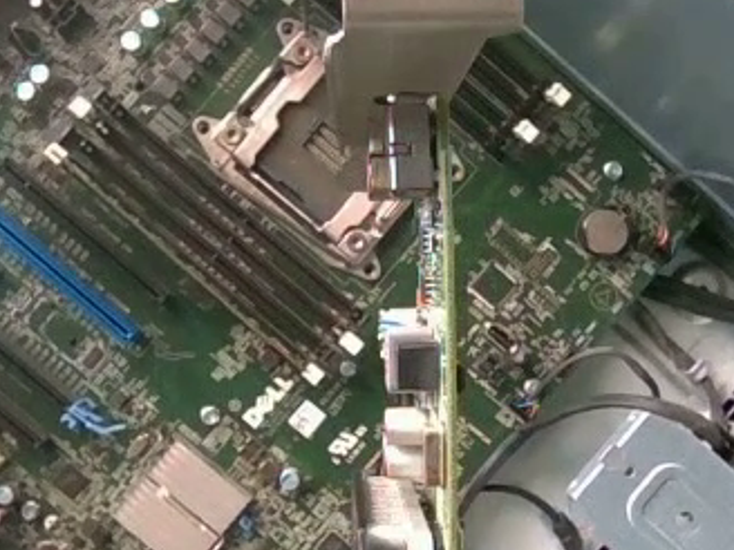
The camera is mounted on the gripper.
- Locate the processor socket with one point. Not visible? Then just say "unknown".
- 287,139
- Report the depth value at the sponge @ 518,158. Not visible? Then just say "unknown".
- unknown
